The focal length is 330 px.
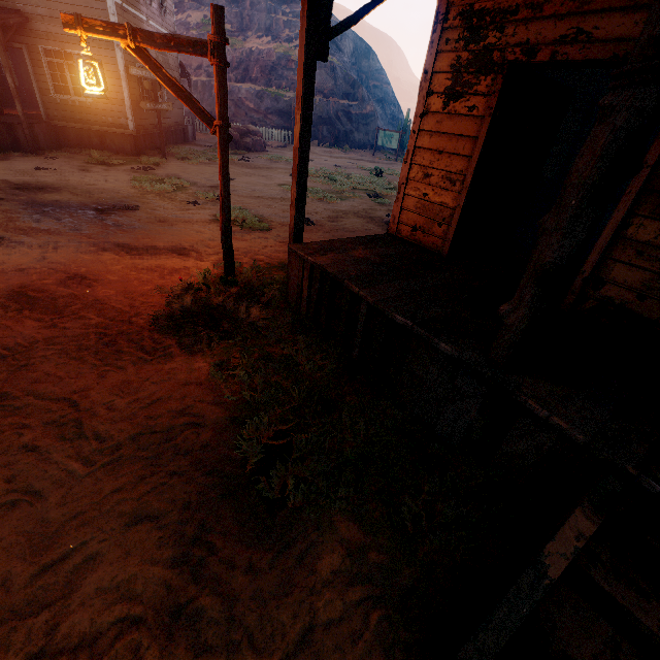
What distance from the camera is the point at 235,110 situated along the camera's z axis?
2789 centimetres

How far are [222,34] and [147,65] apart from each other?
95 cm

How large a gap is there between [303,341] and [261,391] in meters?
0.98

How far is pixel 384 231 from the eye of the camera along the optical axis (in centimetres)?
931

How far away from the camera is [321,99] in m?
30.0

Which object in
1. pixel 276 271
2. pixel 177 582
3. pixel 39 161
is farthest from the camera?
pixel 39 161

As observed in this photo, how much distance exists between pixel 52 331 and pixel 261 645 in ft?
13.0

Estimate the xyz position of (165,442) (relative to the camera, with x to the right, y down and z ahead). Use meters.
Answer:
(-1.41, 0.97, 2.83)

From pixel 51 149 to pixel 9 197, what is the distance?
24.7ft

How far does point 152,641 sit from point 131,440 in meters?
1.46

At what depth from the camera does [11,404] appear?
295 centimetres

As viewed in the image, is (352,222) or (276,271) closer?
(276,271)

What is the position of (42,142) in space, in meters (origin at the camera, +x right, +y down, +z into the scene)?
(-10.97, -7.15, 12.60)

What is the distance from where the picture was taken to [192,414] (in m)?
3.12

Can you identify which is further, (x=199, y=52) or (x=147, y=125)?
(x=147, y=125)

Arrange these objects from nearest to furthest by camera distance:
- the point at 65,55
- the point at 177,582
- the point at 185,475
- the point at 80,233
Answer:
the point at 177,582 < the point at 185,475 < the point at 80,233 < the point at 65,55

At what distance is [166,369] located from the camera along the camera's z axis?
11.7 feet

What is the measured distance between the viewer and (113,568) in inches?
80.0

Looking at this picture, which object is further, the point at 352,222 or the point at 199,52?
the point at 352,222

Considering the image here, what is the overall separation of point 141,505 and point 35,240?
20.0 ft

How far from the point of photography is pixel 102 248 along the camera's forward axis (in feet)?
20.0

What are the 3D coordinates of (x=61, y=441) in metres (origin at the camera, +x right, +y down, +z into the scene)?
(-2.21, 0.92, 2.72)

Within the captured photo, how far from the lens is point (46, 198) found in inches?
318
